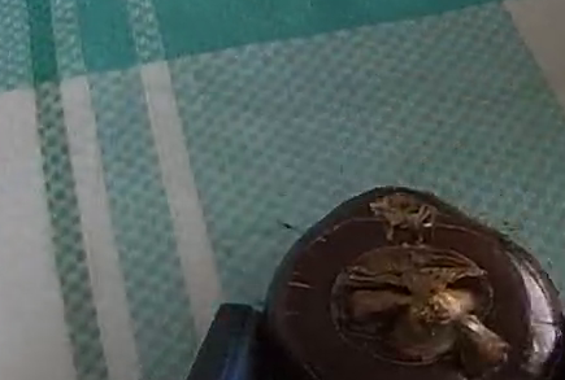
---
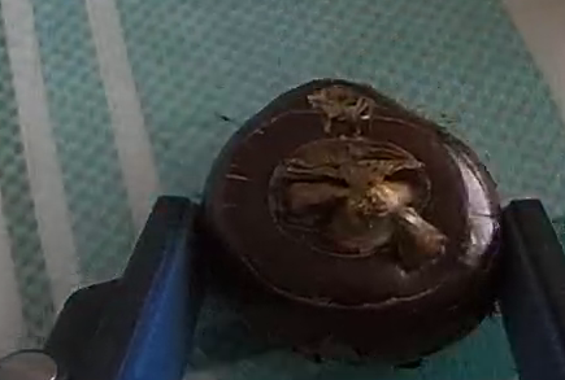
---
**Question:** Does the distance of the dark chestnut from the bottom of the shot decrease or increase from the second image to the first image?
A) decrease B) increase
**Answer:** A

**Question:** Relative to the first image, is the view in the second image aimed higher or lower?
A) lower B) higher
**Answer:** A

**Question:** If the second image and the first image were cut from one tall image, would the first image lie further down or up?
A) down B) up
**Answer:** B

